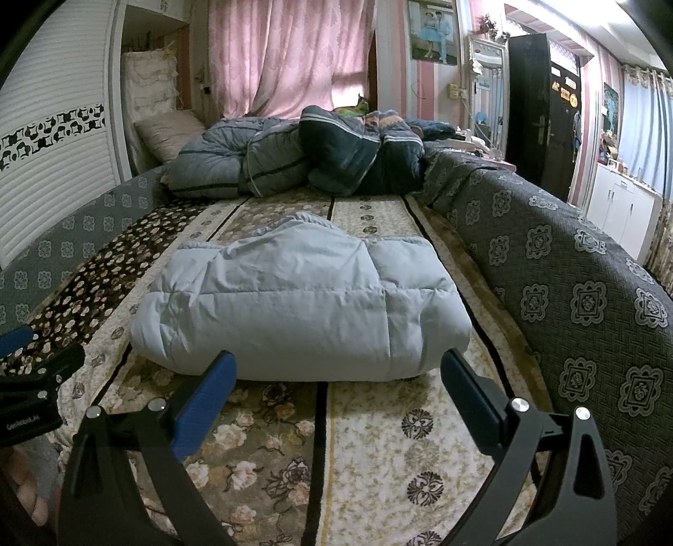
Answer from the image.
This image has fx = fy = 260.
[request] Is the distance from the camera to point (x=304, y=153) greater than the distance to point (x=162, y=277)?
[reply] Yes
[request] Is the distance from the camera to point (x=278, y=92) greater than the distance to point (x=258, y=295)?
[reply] Yes
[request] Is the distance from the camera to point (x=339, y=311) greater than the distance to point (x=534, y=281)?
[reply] No
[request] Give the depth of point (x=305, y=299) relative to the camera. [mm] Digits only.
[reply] 337
